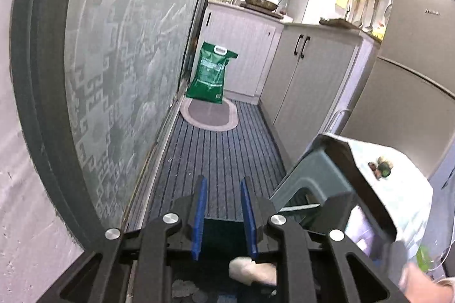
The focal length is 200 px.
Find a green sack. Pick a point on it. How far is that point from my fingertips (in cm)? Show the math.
Where the fingertips would meet: at (222, 183), depth ~ 13.1 cm
Green sack: at (206, 87), depth ~ 134.9 cm
Forward = object depth - fingertip depth = 134.9 - 13.1 = 121.8 cm
Right of the fingertips ~ -11.7 cm
Down from the fingertips ~ -35.2 cm
Straight-line distance = sqrt(forward**2 + right**2 + down**2) = sqrt(121.8**2 + (-11.7)**2 + (-35.2)**2) = 127.3 cm
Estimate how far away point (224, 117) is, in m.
1.26
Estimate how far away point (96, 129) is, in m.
0.21
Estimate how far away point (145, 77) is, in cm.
38.9
